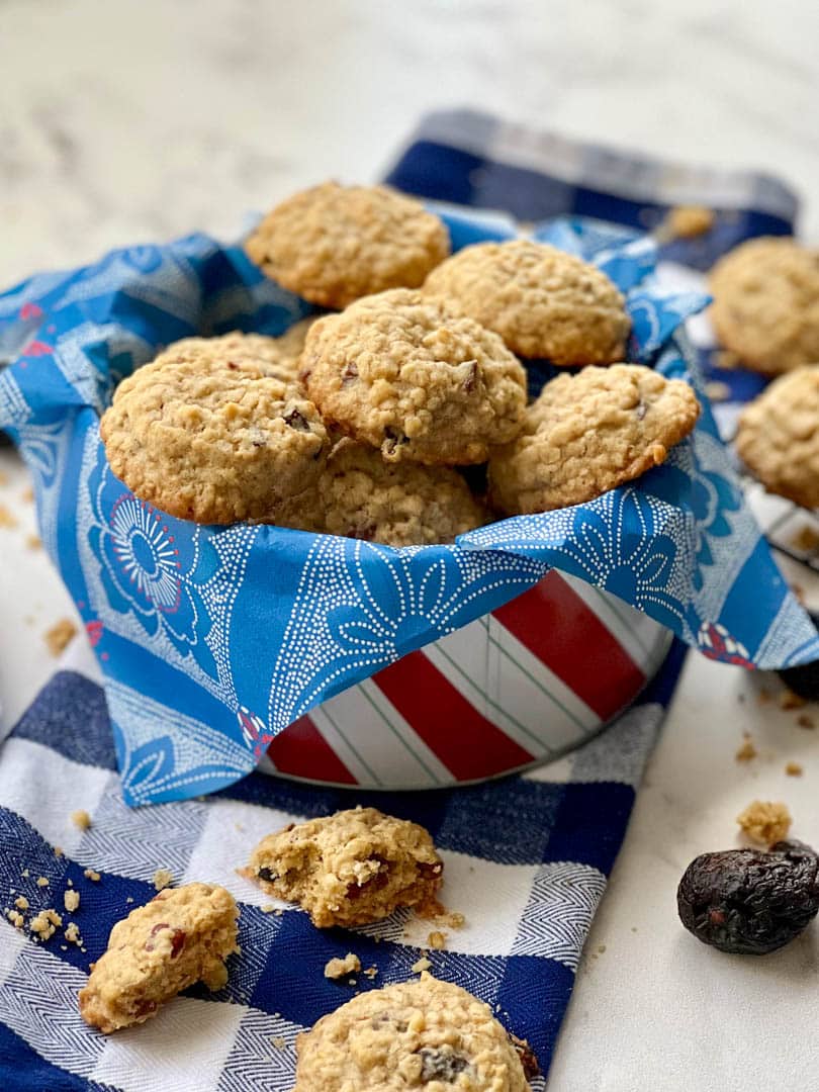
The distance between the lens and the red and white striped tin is 21.3 inches.
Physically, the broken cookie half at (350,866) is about 2.2 inches in length.
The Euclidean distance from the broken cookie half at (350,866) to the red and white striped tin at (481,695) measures 2.5 inches.
